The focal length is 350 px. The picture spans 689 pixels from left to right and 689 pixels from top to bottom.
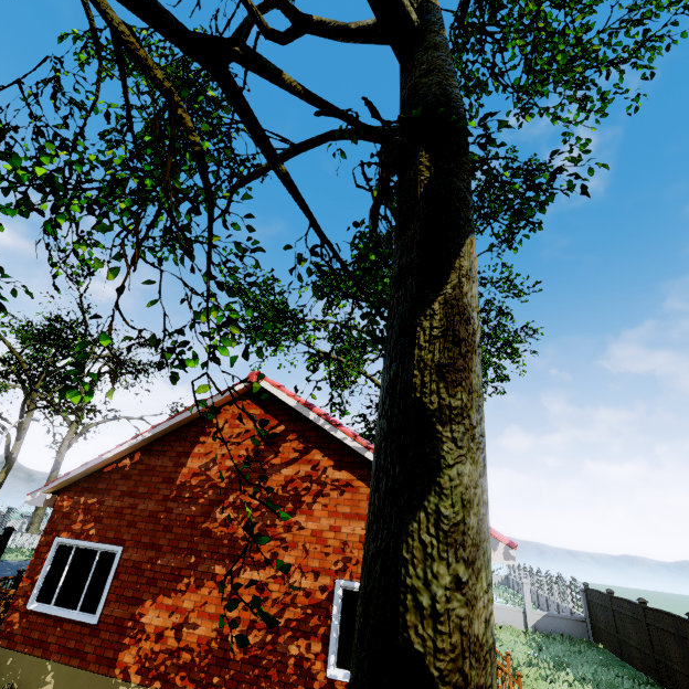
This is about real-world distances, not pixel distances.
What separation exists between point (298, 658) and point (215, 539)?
273 centimetres

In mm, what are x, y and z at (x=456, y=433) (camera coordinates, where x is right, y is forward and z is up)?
(732, 2293, -583)

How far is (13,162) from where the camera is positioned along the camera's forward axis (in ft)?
16.6

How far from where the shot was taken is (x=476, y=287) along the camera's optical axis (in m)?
3.04

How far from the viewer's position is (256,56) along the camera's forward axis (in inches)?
105

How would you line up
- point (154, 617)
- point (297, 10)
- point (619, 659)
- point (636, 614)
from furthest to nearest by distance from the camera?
point (619, 659), point (636, 614), point (154, 617), point (297, 10)

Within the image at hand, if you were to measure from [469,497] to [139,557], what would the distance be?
336 inches

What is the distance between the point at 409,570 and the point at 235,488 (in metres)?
6.86

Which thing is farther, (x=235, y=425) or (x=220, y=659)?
(x=235, y=425)

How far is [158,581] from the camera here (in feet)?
24.3

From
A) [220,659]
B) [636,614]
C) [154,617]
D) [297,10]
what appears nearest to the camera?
[297,10]

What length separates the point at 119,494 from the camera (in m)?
8.62

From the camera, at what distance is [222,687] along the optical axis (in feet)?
20.5

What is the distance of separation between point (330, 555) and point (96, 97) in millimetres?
8635

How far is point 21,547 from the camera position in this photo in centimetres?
2878

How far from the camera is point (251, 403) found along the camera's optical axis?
892 cm

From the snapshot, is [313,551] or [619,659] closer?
[313,551]

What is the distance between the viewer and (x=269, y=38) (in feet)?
20.8

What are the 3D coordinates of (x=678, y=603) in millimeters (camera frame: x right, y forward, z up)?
(44424, 46476, -34473)

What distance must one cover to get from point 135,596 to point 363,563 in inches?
303

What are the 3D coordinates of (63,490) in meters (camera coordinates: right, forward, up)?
(-7.20, 9.06, -3.77)

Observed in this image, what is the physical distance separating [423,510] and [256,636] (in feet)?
21.5

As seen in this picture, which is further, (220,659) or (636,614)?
(636,614)
